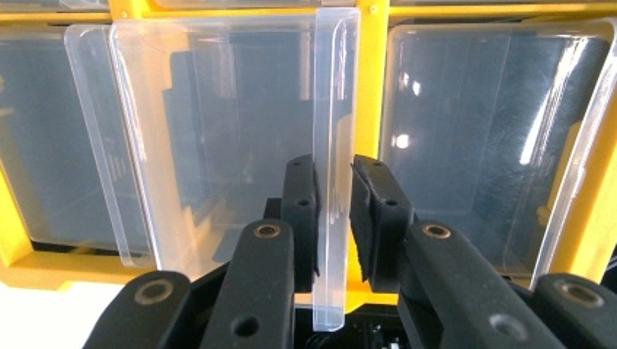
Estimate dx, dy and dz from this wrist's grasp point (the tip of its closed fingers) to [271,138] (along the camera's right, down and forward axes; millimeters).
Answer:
(-25, -22, 28)

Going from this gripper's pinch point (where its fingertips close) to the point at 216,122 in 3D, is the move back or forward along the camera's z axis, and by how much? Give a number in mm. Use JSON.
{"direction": "forward", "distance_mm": 28}

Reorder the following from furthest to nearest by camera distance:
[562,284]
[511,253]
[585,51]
[511,253], [585,51], [562,284]

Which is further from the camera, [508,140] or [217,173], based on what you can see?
[217,173]

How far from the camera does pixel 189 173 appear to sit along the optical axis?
0.510 feet

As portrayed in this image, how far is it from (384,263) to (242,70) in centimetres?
9.0

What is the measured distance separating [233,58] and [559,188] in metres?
0.143

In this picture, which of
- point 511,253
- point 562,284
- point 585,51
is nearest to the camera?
point 562,284

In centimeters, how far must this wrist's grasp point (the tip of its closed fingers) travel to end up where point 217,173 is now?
6.9

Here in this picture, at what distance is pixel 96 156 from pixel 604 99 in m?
0.199

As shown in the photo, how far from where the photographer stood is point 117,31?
9.8cm

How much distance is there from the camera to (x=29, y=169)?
0.510ft

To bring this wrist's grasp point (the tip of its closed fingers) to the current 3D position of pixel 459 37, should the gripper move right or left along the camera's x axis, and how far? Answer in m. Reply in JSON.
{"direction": "right", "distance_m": 0.050}

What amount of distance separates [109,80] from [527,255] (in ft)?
0.622

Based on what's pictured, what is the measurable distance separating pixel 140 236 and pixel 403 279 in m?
0.131

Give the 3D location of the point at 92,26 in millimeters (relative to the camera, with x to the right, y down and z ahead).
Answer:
(-73, -50, 107)

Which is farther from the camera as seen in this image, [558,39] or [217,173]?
[217,173]

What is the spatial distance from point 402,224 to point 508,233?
98 mm

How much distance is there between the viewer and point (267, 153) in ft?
0.476

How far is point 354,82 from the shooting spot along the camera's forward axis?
9.0cm

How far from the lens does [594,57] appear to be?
0.379 feet

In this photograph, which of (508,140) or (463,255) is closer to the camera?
(463,255)

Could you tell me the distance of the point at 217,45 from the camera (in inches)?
4.75

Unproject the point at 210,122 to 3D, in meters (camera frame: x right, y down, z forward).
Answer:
(-0.043, -0.023, 0.141)

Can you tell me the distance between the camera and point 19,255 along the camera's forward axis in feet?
0.565

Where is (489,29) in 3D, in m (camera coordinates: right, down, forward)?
(0.070, -0.055, 0.120)

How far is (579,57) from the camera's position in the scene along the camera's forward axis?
0.117 metres
